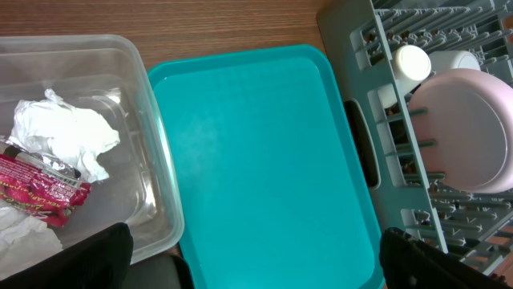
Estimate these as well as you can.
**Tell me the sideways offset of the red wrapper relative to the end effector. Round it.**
left 19 cm

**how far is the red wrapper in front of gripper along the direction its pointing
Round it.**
12 cm

